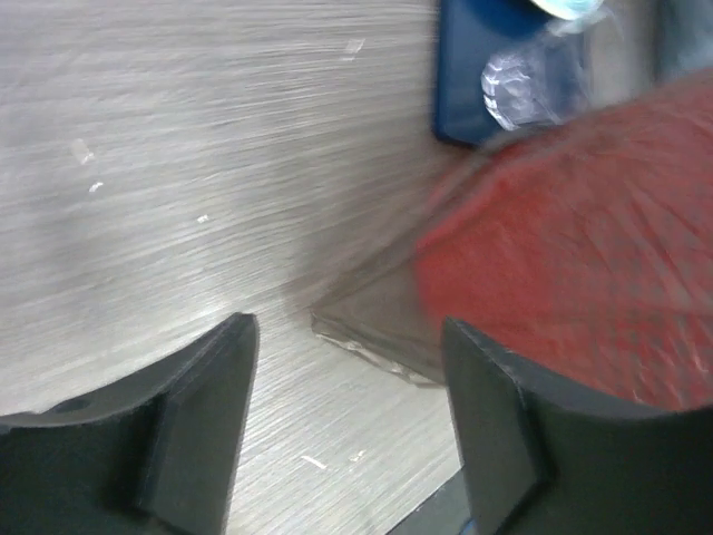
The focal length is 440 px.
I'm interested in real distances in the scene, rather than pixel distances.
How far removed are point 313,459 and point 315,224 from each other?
0.167 m

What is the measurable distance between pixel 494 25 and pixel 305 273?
11.25 inches

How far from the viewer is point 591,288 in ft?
0.648

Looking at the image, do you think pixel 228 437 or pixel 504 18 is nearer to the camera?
pixel 228 437

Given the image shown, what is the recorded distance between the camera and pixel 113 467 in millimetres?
60

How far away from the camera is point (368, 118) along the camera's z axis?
1.042ft

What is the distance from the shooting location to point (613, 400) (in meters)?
0.077

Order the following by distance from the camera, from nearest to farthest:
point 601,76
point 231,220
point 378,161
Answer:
1. point 231,220
2. point 378,161
3. point 601,76

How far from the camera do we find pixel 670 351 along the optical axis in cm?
17.4

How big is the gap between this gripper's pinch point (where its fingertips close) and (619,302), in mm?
123

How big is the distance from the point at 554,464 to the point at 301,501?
11.23 inches

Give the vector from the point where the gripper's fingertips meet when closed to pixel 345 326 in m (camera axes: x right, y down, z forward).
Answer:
(-0.005, 0.021, 0.157)

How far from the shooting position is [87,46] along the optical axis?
215 mm

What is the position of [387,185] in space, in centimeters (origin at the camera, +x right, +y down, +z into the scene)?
(2.2, -6.4, 33.2)

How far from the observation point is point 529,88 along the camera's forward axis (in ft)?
1.190

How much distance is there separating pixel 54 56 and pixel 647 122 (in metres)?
0.283

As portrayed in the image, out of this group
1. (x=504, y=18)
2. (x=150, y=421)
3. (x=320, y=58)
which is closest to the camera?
(x=150, y=421)

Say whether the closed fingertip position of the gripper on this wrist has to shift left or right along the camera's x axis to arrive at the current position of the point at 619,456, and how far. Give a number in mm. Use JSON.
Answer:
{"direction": "right", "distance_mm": 34}

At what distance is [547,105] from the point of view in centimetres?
37.2

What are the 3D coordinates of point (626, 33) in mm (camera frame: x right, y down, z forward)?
(334, -293, 537)

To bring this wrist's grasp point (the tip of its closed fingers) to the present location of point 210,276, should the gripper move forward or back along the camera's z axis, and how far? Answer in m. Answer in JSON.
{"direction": "forward", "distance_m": 0.110}

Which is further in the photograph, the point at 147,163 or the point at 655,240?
the point at 147,163

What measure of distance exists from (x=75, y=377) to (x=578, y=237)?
10.26 inches

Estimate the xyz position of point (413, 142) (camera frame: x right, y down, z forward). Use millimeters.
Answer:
(44, -101, 345)

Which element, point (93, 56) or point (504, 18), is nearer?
point (93, 56)

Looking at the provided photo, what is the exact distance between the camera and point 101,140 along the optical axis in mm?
221

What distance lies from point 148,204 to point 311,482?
0.217m
